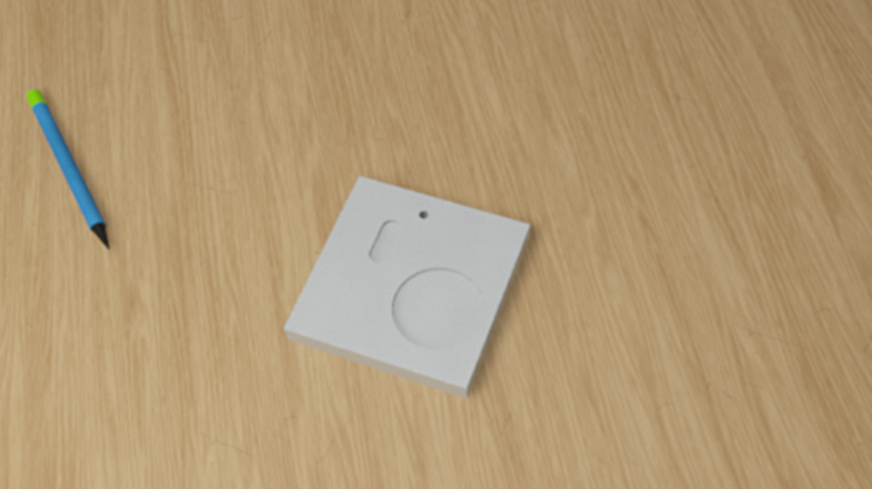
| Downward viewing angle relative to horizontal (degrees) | 59 |
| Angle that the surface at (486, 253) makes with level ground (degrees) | 0 |
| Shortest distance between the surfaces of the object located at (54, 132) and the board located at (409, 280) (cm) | 12.5 |
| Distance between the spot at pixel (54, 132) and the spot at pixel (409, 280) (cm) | 25.5 |
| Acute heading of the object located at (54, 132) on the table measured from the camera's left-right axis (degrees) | 60 |
